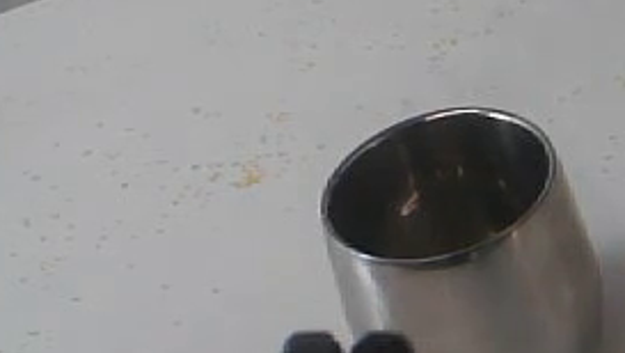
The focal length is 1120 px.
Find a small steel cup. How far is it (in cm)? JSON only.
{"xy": [465, 264], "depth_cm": 28.7}
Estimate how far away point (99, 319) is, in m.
0.427
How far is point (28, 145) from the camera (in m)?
0.572
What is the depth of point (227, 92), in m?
0.549
